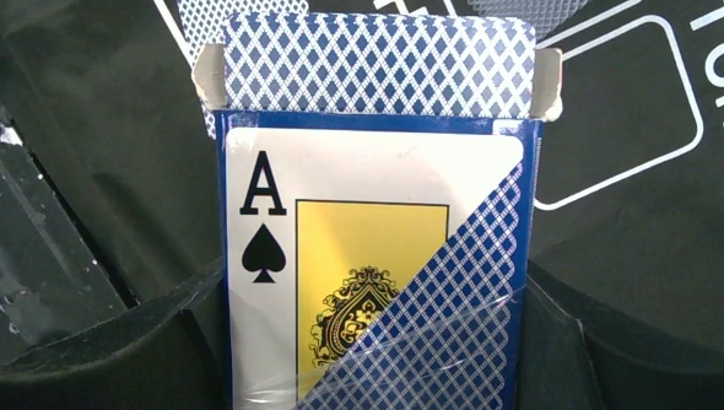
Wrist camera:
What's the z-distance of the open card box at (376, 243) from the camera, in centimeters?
11.0 cm
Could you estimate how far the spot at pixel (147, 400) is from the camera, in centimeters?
7.9 cm
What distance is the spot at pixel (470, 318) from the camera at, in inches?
4.4 in
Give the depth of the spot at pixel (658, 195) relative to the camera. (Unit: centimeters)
27.0 cm
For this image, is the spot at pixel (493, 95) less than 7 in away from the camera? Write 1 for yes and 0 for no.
1
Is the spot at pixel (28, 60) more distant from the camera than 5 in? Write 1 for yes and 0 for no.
1
